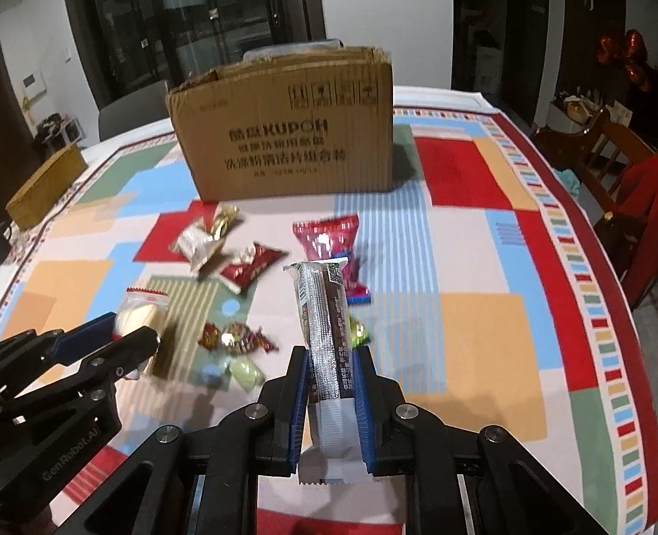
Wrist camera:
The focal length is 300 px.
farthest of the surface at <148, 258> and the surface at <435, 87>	surface at <435, 87>
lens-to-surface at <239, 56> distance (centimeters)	130.7
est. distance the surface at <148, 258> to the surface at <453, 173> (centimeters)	39.5
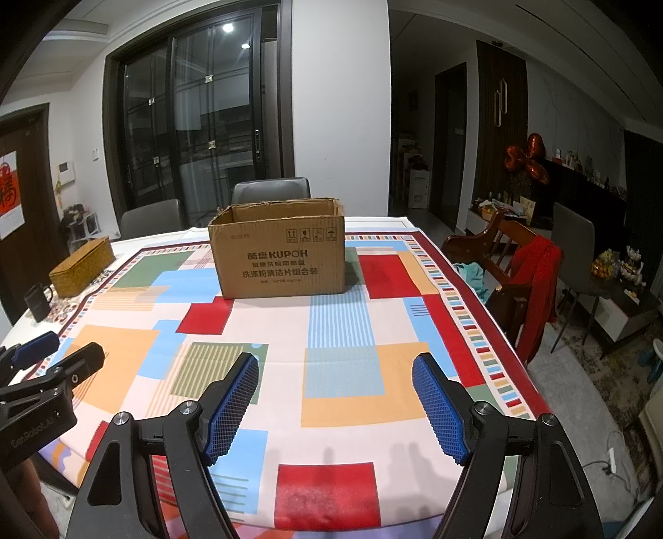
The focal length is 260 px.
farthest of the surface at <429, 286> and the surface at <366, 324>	surface at <429, 286>
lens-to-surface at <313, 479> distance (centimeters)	20.2
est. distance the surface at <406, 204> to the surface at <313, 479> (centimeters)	376.3
